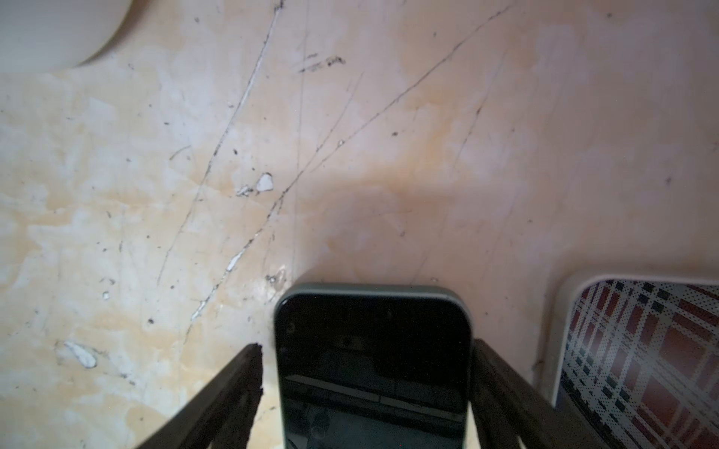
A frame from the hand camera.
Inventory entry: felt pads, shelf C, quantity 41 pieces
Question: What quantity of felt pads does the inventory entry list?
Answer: 41 pieces

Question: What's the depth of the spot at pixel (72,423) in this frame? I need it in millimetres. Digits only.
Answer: 121

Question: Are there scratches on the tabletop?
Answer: Yes, there are several.

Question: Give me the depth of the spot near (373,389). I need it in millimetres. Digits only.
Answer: 94

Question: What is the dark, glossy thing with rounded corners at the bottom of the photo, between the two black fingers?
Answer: It is a flat-faced, dark rectangular object that looks like a device with a shiny front.

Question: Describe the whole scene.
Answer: A camera looks down on a worn, beige surface marked with scratches and chips. A dark, glossy object with rounded corners sits at the bottom between two black gripper fingers. A pale-rimmed item with a reddish, crisscross-patterned interior is at the lower right, and part of a white rounded object shows at the upper left.

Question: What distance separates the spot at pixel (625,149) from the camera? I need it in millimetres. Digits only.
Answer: 83

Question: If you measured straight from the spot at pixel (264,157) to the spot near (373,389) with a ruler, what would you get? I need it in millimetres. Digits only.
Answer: 91

